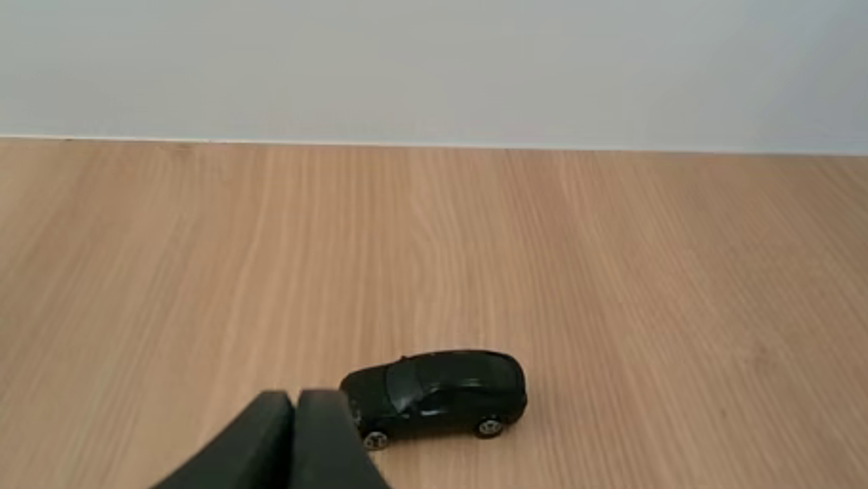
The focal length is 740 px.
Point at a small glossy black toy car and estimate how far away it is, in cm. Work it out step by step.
Location: (444, 391)
Opposite edges: (430, 354), (438, 428)
Size in pixels = sqrt((438 - 430)^2 + (428 - 354)^2) = 74 px
Actual size ≈ 2.6 cm
Depth = focal length * actual size / size in pixels = 740 * 2.6 / 74 = 26.0 cm
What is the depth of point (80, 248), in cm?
35.0
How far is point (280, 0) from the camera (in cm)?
38.0
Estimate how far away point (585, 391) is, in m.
0.28
